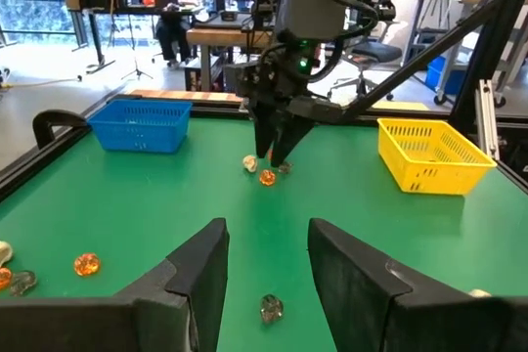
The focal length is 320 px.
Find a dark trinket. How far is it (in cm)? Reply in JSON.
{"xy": [270, 310], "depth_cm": 27.5}
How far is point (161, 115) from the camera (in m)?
0.605
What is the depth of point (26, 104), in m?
3.074
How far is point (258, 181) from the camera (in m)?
0.469
